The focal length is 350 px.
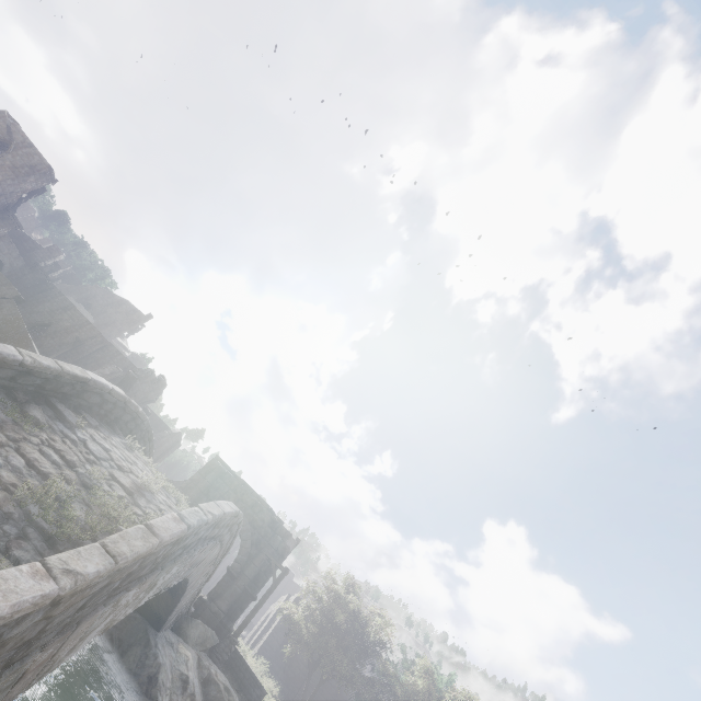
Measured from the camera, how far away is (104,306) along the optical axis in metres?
68.7

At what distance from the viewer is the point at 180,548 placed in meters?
5.53

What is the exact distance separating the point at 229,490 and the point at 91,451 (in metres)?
17.6

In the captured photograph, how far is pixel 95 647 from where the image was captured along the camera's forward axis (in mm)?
9320

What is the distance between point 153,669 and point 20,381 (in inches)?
343

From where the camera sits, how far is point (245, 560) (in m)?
19.9

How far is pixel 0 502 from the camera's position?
395 centimetres

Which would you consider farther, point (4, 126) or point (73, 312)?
point (73, 312)

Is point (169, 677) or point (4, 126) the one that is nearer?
point (169, 677)

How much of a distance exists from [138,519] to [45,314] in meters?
42.0

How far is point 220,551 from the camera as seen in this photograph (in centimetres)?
973

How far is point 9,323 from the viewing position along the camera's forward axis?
25.0 meters

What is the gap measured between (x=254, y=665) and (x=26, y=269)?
42.1m

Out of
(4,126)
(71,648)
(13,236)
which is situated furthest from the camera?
(13,236)

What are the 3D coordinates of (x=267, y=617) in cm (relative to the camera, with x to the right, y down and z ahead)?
(-939, 3027, 3978)

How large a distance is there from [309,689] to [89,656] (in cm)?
2977

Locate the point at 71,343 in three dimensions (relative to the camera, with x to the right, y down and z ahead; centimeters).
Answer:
(-2801, -72, 3522)

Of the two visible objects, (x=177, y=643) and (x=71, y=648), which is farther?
(x=177, y=643)

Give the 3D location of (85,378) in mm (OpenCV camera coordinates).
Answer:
(-5127, 541, 6793)

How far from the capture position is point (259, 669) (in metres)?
25.4

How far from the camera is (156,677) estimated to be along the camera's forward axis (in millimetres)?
9227

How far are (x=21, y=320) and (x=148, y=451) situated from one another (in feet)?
77.1

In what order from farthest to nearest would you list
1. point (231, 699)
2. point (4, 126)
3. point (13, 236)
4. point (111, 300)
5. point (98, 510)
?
1. point (111, 300)
2. point (13, 236)
3. point (4, 126)
4. point (231, 699)
5. point (98, 510)
